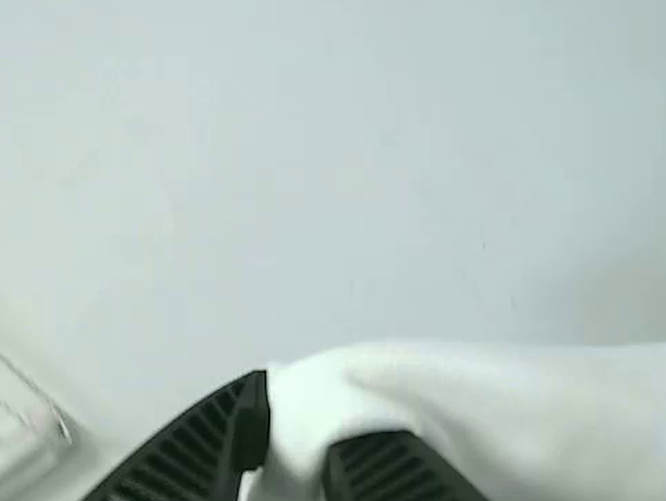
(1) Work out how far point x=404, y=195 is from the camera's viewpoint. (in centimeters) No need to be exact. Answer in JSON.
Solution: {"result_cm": 48}
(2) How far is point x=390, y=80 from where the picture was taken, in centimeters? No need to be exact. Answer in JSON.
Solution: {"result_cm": 45}
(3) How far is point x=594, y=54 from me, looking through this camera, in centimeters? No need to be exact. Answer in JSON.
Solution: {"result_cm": 45}
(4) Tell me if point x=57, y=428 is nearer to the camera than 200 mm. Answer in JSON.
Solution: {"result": false}
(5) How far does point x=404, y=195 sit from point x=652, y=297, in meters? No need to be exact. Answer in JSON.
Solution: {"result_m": 0.22}
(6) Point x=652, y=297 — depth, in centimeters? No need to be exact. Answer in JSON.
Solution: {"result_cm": 51}
